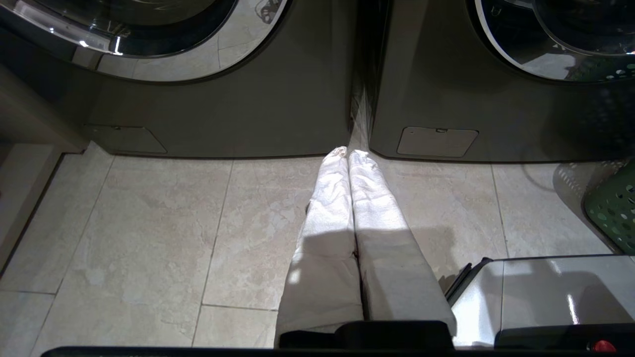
### Let me know the depth of pixel (129, 101). Roughly is fine.
The depth is 0.68 metres.

### Let me know the depth of pixel (181, 304). Roughly is fine.
The depth is 0.72 metres.

### Let me know the depth of pixel (140, 333). Roughly is fine.
The depth is 0.69 metres.

